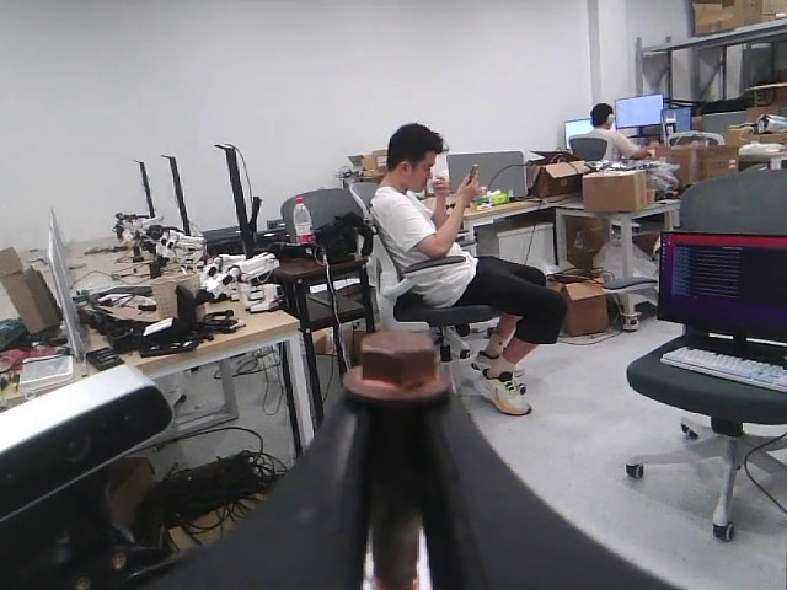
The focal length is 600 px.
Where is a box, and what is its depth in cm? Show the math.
Location: (608, 191)
Edge pixels: (618, 171), (618, 210)
Span in pixels = 210 - 171 = 39 px
True span ≈ 20.1 cm
Depth = focal length × true span / span in pixels = 600 × 20.1 / 39 = 309.2 cm
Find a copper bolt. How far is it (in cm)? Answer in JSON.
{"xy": [397, 371], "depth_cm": 10.9}
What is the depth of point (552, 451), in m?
2.240
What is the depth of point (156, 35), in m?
3.952
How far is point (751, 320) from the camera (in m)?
1.816
